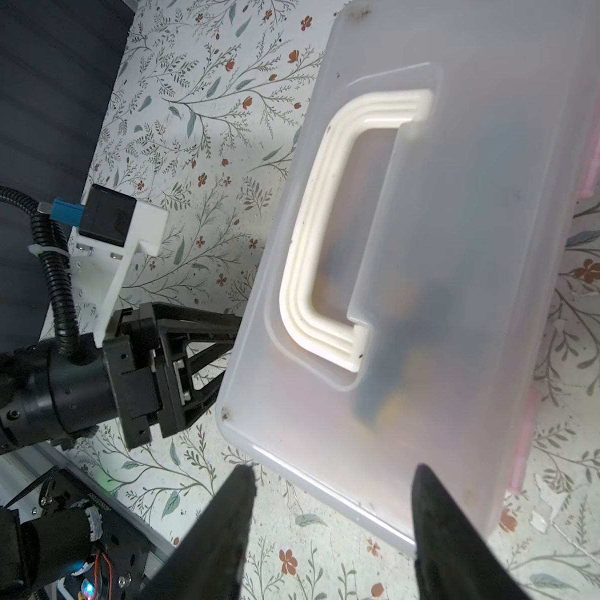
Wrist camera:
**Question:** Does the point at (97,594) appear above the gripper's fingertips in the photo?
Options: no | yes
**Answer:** no

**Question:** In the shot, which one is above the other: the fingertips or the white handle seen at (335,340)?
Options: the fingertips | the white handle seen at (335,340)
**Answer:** the white handle seen at (335,340)

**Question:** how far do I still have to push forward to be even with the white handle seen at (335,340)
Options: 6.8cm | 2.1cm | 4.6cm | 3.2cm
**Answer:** 6.8cm

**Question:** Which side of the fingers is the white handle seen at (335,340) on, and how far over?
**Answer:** 0.3cm right.

